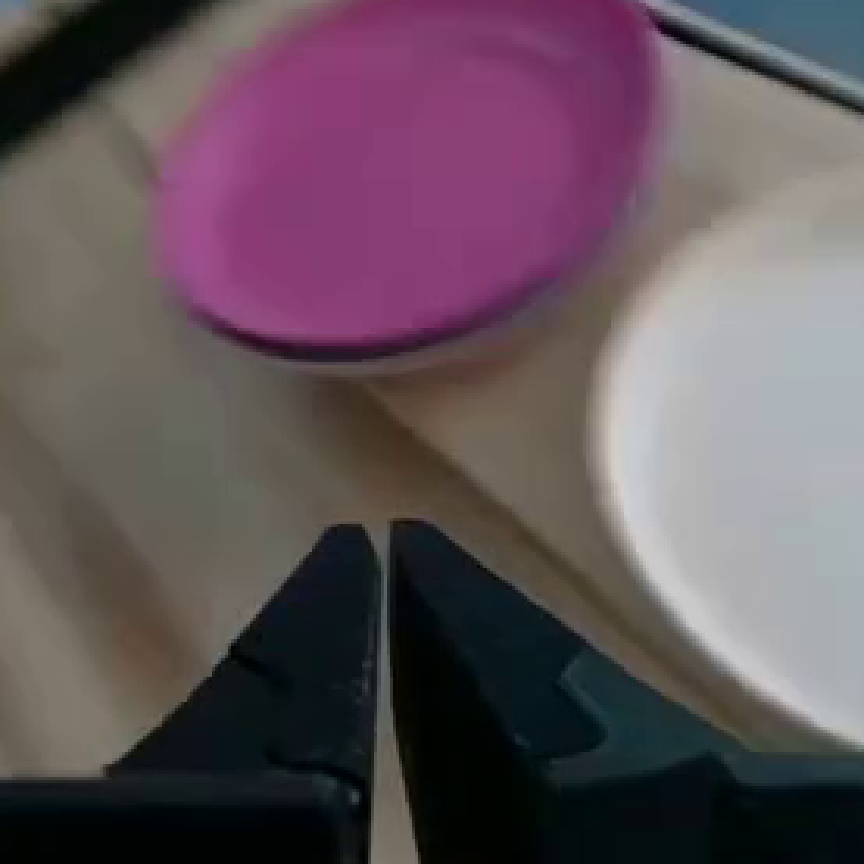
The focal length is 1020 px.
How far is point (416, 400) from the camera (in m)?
0.36
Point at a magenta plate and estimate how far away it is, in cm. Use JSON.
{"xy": [416, 141], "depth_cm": 39.8}
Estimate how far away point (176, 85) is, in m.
0.60
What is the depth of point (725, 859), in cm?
3.8
